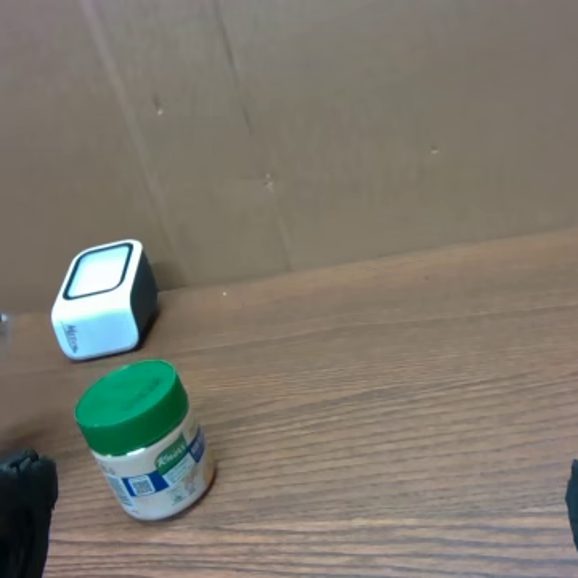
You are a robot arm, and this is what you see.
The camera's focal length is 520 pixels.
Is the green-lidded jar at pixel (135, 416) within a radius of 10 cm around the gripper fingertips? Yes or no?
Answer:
No
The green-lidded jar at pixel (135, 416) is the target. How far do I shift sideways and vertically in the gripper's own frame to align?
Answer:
10.9 cm to the left, 12.3 cm down
